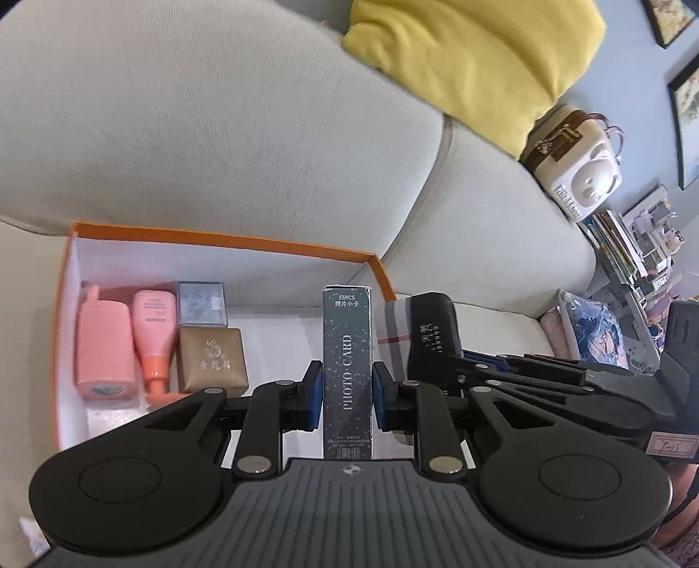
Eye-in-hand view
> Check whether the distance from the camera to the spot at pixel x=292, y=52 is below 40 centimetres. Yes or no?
yes
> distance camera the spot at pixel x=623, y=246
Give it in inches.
29.8
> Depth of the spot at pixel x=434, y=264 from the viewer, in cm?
50.3
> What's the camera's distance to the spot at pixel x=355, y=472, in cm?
6.0
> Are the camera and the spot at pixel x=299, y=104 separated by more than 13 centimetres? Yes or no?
yes
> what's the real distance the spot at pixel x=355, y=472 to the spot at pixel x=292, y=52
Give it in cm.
32.2
